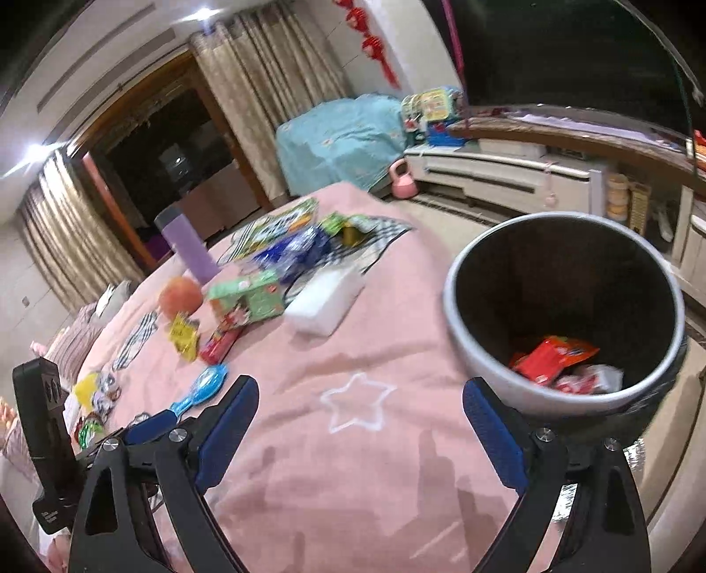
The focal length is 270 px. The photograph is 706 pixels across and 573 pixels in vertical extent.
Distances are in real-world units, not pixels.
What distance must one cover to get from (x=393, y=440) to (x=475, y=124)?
4.180 ft

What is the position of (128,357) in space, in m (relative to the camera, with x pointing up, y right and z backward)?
(-0.129, -0.547, -0.461)

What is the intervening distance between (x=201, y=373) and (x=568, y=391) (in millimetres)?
413

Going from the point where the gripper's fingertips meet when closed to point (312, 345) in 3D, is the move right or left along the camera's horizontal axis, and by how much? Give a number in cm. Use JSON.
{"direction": "left", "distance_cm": 4.5}

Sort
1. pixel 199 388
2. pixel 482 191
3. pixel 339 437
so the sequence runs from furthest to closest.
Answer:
pixel 482 191 > pixel 199 388 > pixel 339 437

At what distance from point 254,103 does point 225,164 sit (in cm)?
152.6

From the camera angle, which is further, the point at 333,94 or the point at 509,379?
the point at 333,94

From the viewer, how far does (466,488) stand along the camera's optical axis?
116mm

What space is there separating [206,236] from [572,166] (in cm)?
405.2

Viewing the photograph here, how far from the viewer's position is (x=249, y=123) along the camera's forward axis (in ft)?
6.034

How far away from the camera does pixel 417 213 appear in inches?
57.93

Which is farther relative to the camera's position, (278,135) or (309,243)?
(278,135)

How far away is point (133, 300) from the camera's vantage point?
154.2cm

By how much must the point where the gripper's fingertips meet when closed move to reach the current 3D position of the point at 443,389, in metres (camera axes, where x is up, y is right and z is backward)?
(-0.020, 0.054, -0.036)

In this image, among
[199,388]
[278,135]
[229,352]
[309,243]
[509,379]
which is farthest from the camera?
[278,135]

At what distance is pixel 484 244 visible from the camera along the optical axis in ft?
0.760

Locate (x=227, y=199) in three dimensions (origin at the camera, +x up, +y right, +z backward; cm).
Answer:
(144.5, -183.0, -327.1)

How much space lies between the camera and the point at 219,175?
305.6 centimetres

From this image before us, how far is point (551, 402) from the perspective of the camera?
0.107 metres

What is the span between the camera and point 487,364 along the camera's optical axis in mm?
139

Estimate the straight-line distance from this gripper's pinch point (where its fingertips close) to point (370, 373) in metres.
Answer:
0.077

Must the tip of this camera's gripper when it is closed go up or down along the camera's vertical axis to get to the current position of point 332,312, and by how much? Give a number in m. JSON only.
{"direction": "up", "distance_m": 0.028}

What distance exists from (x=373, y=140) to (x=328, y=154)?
28.8 cm

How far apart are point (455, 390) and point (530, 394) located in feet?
0.176

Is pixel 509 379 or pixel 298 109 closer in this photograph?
pixel 509 379

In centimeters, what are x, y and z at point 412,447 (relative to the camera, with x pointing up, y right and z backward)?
(-8.8, 3.3, -14.8)

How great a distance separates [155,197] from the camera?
2730 millimetres
